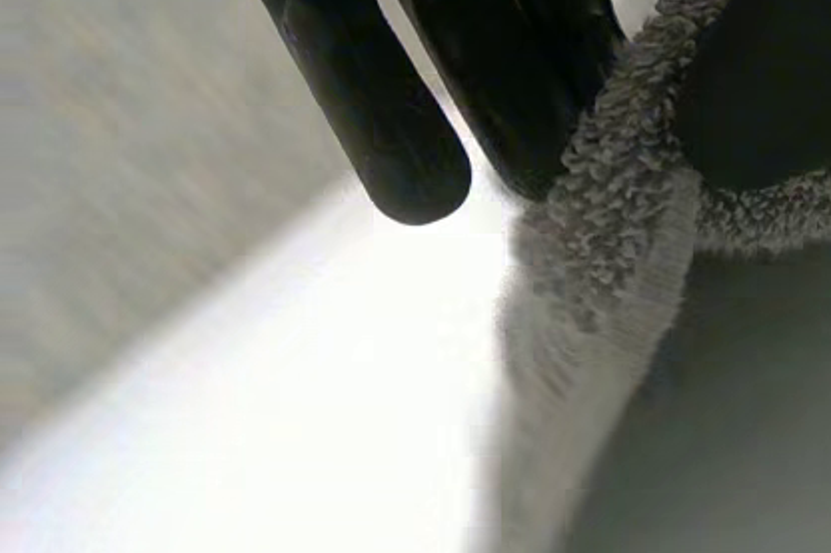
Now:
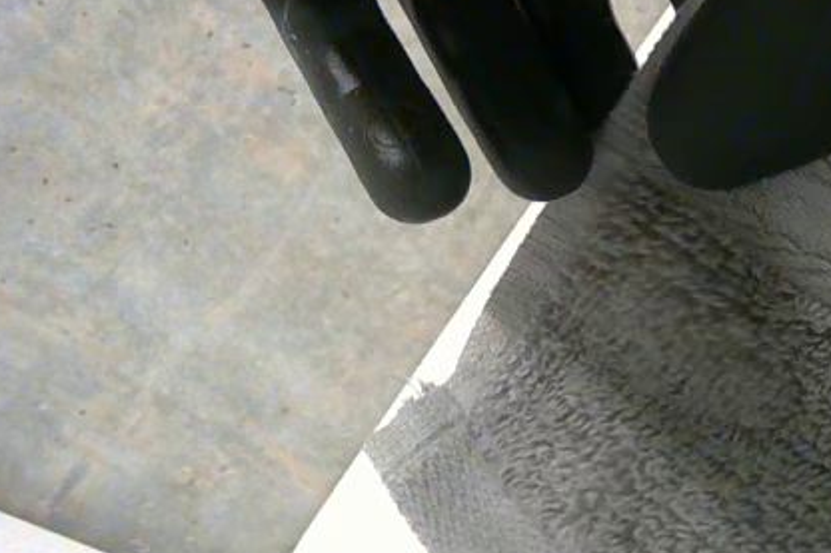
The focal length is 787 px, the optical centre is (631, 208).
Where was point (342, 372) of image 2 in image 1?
[86, 314]
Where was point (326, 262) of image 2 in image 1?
[98, 215]
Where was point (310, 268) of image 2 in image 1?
[81, 216]
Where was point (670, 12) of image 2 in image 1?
hidden
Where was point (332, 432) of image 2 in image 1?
[61, 366]
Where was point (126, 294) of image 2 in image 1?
out of view
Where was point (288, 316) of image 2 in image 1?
[47, 253]
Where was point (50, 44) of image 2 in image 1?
out of view
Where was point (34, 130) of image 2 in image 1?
out of view
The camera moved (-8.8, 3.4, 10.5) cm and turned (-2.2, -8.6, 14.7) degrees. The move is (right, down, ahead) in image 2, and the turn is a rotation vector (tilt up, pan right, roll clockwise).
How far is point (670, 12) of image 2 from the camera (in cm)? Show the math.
Same point in image 1: hidden, so can't triangulate
Estimated depth ≈ 55.3 cm
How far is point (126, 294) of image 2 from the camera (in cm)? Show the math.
Same point in image 1: out of view, so can't triangulate
Estimated depth ≈ 46.5 cm
